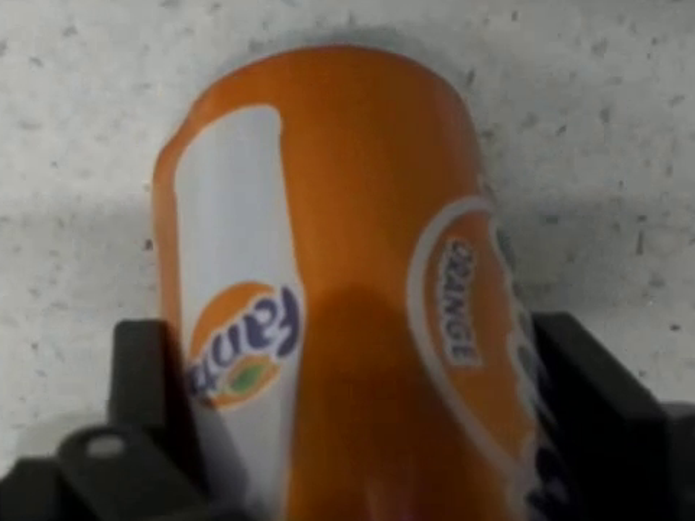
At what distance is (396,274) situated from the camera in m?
0.150

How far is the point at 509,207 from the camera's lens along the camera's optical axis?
8.61 inches

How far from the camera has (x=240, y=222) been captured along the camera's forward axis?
6.26 inches

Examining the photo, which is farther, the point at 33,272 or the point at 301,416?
the point at 33,272

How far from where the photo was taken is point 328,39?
7.44 inches

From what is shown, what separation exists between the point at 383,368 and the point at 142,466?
38 millimetres

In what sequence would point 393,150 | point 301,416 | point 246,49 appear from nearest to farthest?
point 301,416
point 393,150
point 246,49

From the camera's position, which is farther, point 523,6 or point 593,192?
point 593,192

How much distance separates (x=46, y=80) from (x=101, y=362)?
7.0 cm

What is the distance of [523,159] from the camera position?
212 mm

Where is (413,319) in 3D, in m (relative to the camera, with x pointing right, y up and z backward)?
(0.008, -0.008, -0.146)

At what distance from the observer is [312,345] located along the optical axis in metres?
0.144

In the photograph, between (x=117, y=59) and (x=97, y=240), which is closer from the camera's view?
(x=117, y=59)

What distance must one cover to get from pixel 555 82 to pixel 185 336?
0.088 m

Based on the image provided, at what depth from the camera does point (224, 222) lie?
0.161 m

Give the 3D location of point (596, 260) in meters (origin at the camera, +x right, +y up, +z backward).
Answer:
(0.050, 0.000, -0.231)

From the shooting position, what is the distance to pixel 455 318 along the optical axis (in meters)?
0.149

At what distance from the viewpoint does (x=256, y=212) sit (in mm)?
159

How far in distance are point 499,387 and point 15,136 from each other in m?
0.101

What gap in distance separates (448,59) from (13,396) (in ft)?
0.390

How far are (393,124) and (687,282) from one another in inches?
3.87

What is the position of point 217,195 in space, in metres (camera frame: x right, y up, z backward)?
(-0.020, 0.010, -0.164)

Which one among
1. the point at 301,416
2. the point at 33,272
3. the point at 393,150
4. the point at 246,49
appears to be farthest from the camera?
the point at 33,272
